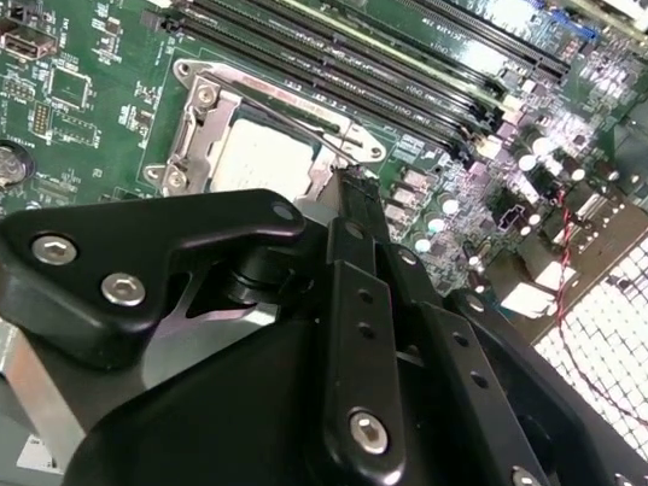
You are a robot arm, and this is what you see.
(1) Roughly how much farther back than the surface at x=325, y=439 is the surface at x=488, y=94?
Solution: approx. 14.5 cm
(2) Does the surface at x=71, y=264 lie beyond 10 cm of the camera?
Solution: no
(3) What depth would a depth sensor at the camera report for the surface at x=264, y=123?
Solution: approx. 21.3 cm
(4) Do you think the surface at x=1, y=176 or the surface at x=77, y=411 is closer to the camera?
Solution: the surface at x=77, y=411
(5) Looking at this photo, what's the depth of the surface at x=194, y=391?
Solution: approx. 6.7 cm
